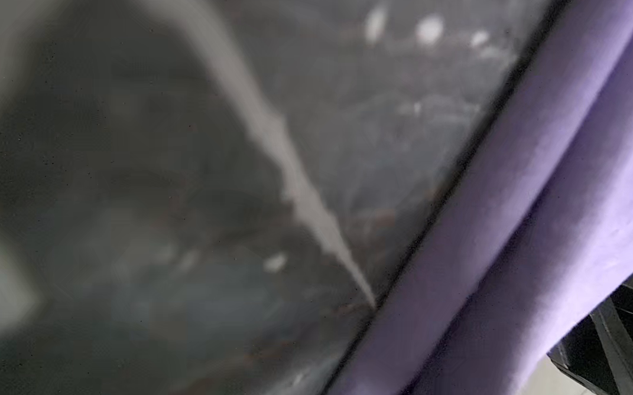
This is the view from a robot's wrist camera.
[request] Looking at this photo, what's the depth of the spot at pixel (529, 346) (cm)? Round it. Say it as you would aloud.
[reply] six centimetres
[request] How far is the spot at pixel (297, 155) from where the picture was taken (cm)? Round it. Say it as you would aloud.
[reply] three centimetres
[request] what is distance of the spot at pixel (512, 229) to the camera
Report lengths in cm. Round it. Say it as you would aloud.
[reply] six centimetres
